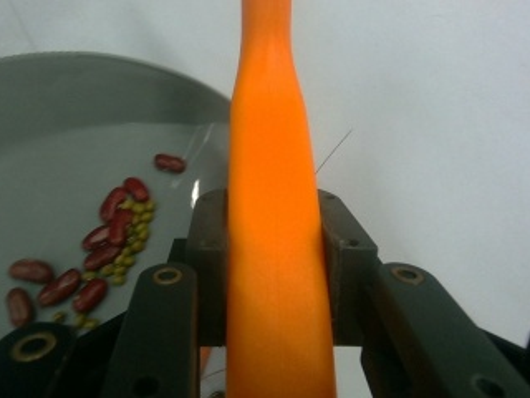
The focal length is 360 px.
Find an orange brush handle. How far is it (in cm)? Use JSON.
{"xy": [279, 329], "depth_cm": 7.4}
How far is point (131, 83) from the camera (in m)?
0.189
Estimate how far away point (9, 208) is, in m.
0.163
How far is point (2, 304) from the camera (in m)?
0.144
